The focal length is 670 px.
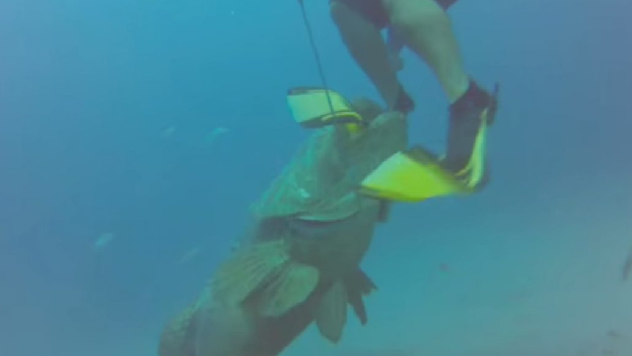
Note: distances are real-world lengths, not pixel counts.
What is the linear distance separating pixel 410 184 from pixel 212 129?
10272 mm

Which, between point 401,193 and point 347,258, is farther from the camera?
point 347,258

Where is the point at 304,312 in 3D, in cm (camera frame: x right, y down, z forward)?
(-5, 60, 298)

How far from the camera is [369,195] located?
218 centimetres

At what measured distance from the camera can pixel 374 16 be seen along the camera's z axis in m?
2.73

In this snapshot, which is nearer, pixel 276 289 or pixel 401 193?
pixel 401 193

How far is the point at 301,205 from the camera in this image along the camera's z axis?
282cm

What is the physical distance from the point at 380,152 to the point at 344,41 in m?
0.50

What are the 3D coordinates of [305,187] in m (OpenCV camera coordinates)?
(-0.04, 0.04, 2.88)

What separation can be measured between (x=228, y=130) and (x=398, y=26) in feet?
29.9

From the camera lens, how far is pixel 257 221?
10.0ft

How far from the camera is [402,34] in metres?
2.50

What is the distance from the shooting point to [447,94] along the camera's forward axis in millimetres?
2333

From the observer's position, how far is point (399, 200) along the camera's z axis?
6.97 feet

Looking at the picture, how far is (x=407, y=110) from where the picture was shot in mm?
2928

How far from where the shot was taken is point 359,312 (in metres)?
3.30

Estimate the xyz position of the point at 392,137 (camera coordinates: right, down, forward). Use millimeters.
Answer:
(324, -171, 2837)

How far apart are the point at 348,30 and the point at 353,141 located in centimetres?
46

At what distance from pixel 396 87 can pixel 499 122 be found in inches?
307

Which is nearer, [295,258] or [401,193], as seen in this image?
[401,193]

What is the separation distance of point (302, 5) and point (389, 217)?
3.42ft
